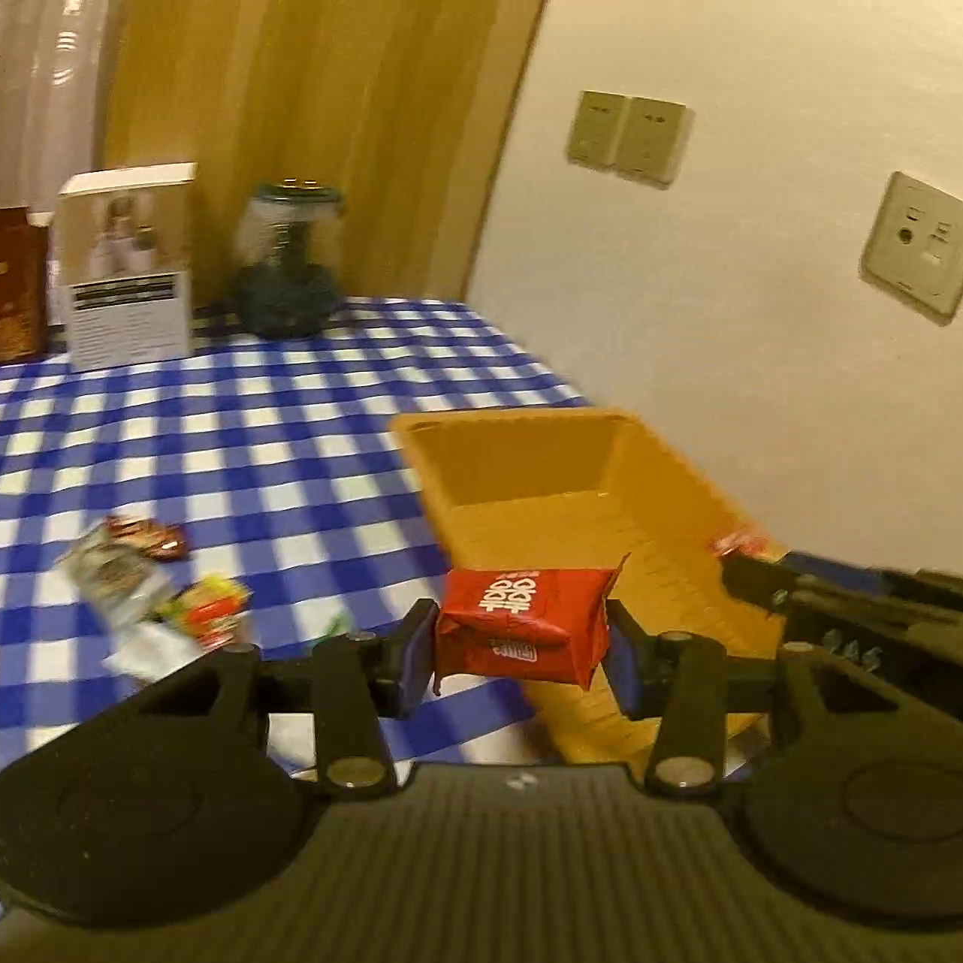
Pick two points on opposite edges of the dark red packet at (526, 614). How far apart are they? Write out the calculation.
Real size ≈ 2.9 cm
Endpoints: (526, 570), (527, 679)
Apparent size = √((527 − 526)² + (679 − 570)²) = 109 px
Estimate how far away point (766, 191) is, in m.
0.401
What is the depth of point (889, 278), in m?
0.326
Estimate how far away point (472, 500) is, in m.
0.411
